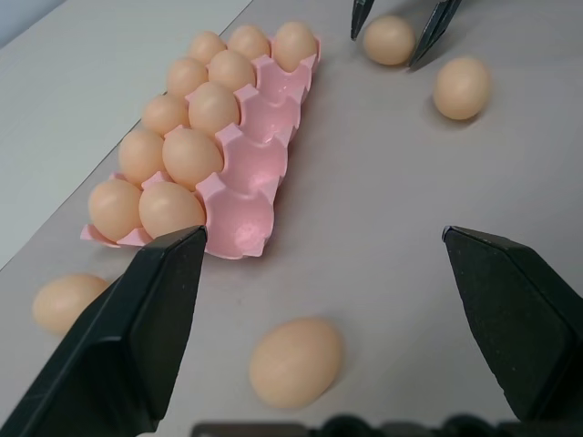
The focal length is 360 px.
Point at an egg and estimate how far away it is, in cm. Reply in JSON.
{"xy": [297, 360], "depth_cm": 16.1}
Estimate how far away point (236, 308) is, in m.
0.216
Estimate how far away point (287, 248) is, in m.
0.232
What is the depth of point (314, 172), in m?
0.265
